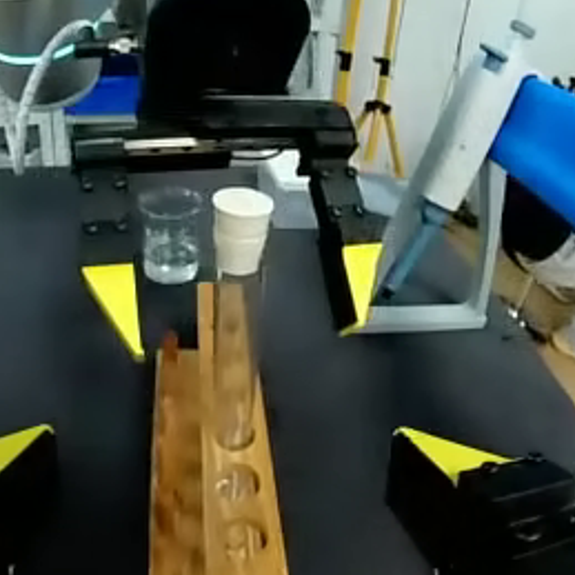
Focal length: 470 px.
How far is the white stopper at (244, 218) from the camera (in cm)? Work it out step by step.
True size ≈ 3.0 cm
Opposite edges: (244, 189), (244, 274)
Size in the image = 274 - 189 = 85 px
Depth = focal length · true size / size in the image = 470 · 3.0 / 85 = 16.6 cm
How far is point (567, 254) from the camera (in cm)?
125.8
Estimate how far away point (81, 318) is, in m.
0.431
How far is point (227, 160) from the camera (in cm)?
22.9
